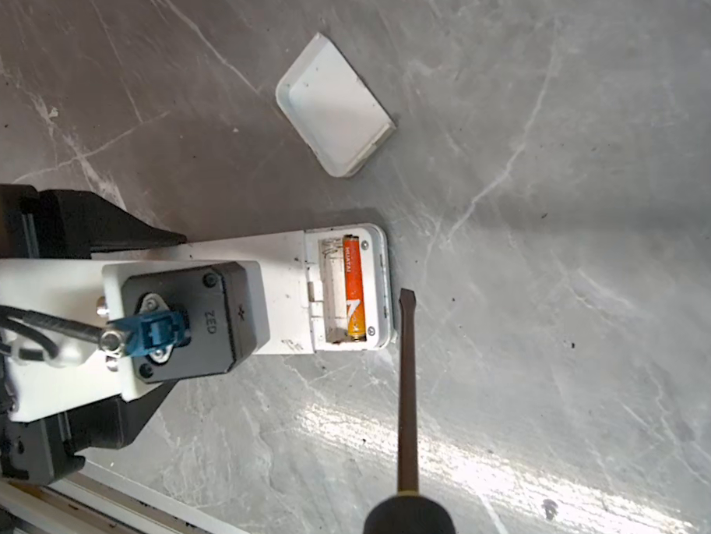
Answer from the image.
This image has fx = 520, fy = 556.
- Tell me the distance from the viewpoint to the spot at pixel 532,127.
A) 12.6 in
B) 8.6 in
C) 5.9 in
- B
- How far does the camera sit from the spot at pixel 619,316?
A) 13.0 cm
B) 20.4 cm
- B
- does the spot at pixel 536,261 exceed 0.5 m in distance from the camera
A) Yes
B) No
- B
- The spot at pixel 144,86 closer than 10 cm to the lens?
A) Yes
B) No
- B
